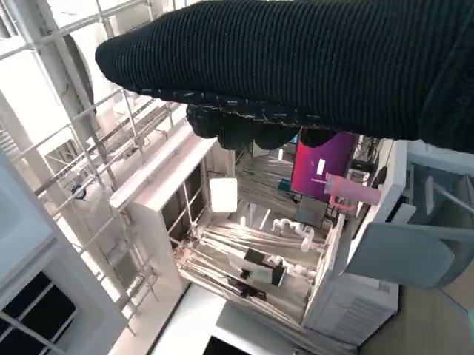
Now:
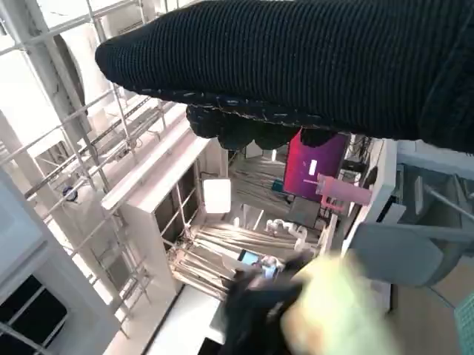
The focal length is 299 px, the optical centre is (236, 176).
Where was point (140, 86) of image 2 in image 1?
on the gripper
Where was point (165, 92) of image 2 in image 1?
on the gripper
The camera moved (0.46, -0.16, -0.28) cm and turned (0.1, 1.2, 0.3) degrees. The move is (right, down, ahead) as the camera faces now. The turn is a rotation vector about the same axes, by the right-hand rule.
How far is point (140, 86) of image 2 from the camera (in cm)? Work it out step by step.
In image 1: it moves with the camera, so can't triangulate
Depth by eye ≈ 7.8 cm
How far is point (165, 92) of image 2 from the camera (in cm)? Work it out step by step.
In image 1: it moves with the camera, so can't triangulate
Depth by eye ≈ 7.8 cm
